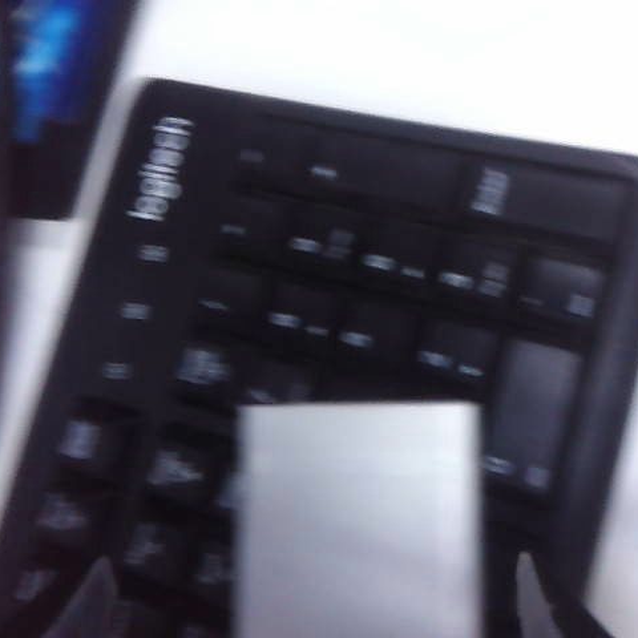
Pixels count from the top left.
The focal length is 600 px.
| remaining stroke from fingertips to the keyboard at pixel column 291, row 253 | 7.3 cm |
| end effector aim correction toward the keyboard at pixel column 291, row 253 | 1.1 cm left / 2.2 cm up |
